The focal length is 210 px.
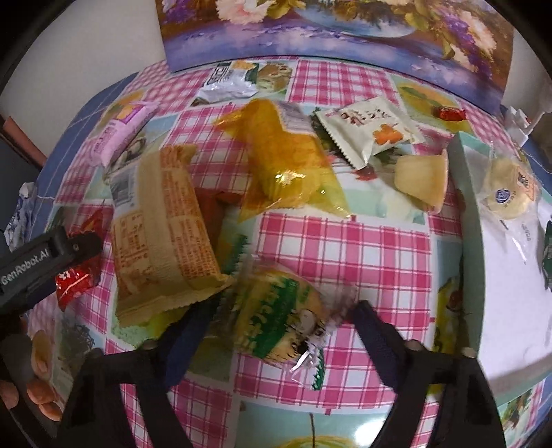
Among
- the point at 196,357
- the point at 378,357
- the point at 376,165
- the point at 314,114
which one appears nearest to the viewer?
the point at 378,357

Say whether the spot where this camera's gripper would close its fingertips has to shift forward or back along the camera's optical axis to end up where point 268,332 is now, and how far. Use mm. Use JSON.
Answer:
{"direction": "back", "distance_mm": 32}

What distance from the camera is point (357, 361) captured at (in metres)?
0.11

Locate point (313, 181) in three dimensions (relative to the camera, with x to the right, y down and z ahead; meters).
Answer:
(0.019, -0.035, 0.115)

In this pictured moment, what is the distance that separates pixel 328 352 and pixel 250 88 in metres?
0.24

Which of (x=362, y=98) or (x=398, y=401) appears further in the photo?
(x=362, y=98)

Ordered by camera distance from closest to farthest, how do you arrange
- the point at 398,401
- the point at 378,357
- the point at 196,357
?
the point at 398,401 < the point at 378,357 < the point at 196,357

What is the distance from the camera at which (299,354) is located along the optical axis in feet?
0.30

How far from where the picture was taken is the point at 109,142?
16.3cm

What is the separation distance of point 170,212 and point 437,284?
0.557 ft

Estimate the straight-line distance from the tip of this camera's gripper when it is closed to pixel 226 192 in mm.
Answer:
84

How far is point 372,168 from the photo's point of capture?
149 mm

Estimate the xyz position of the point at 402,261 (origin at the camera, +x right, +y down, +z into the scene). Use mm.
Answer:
(82, 13, 125)

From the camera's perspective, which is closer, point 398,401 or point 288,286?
point 398,401

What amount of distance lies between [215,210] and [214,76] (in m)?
0.18

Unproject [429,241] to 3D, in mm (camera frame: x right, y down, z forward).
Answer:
(110, -1, 127)

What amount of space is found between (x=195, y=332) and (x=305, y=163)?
10.5 cm

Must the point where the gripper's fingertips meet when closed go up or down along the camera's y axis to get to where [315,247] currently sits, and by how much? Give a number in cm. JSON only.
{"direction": "up", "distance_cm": 3.3}

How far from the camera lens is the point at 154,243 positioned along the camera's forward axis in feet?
0.26

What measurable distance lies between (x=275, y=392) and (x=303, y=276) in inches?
3.03

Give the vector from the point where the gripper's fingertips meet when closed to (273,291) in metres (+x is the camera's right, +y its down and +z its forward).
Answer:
(-0.004, -0.012, -0.026)

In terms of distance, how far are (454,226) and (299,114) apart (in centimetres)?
14.6

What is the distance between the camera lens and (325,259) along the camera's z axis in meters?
0.13

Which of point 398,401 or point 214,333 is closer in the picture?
point 398,401

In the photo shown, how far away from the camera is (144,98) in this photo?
0.23 metres

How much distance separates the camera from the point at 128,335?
0.12 m

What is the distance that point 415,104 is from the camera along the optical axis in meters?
0.17
